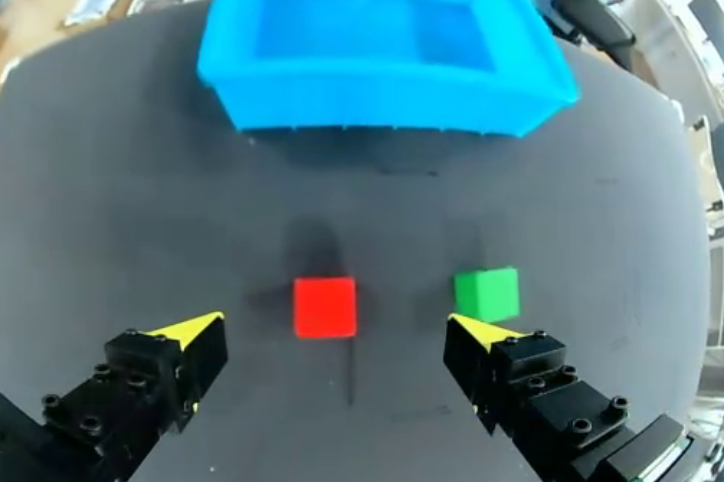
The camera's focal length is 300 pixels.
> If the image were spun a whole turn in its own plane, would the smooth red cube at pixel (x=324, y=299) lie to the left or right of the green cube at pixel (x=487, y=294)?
left
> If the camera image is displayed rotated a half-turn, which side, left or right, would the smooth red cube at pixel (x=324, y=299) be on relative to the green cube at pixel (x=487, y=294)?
right
